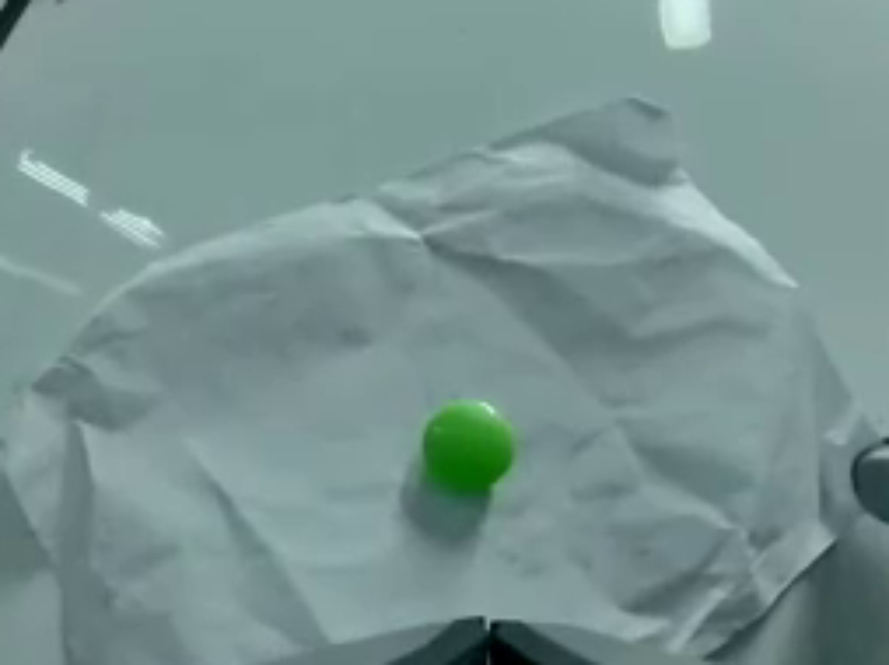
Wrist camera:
Prompt: Do you know how wide the green magnet near (467, 446) is? Roughly is fine. Write numbers in words.
Response: Twenty-nine millimetres.

Prompt: What's the 3D distance the paper near (313, 418) to the green magnet near (467, 446)? Roughly is fine. Write numbers in words.
Response: Fifty-three millimetres.

